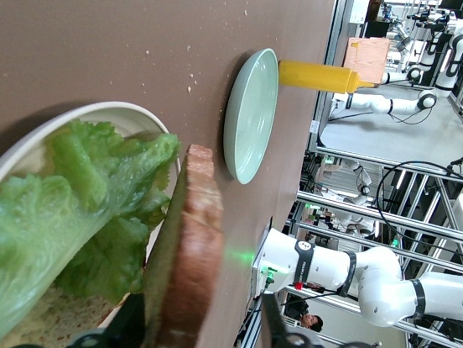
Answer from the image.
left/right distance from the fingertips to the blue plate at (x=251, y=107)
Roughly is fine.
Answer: 0.05 metres to the right.
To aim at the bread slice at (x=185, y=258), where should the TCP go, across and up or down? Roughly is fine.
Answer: 0.00 metres to the left and 0.04 metres up.
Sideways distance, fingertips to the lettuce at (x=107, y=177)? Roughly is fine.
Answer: 0.06 metres to the left.
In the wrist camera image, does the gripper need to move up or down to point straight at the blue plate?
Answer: Up.
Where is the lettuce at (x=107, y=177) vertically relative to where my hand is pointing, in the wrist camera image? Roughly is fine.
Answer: 0.06 metres up.
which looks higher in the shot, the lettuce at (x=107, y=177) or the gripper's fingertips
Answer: The lettuce at (x=107, y=177).
